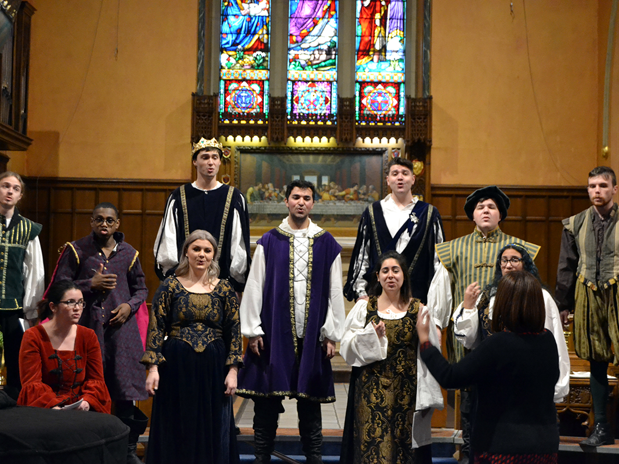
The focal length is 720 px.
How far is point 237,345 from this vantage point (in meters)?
3.20

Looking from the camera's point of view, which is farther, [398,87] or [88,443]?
[398,87]

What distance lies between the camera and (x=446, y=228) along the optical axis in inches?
368

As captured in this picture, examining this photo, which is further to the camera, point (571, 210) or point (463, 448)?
point (571, 210)

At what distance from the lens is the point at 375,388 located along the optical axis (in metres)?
3.16

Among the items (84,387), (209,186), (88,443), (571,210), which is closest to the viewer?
(88,443)

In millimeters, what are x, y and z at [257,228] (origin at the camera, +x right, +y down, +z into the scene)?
(-675, -41, 9339)

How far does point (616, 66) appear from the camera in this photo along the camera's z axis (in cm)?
895

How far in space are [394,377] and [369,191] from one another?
21.0 ft

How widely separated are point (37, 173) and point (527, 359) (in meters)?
8.34

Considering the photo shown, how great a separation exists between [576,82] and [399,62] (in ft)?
7.67

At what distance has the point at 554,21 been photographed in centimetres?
949

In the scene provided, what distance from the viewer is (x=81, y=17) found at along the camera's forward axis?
9538 millimetres

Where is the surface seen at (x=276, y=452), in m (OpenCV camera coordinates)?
(-0.17, 1.16, 3.80)

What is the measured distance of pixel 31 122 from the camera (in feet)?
31.2

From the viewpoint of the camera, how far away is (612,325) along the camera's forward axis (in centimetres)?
367

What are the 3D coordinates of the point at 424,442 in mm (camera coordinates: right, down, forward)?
(488, 894, 3059)

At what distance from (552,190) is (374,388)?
694 cm

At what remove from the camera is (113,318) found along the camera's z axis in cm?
370

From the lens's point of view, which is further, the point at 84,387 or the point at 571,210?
the point at 571,210

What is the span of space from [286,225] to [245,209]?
321 millimetres

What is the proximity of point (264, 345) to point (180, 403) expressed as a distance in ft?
1.88

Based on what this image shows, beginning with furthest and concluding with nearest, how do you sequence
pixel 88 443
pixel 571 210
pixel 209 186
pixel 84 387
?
1. pixel 571 210
2. pixel 209 186
3. pixel 84 387
4. pixel 88 443
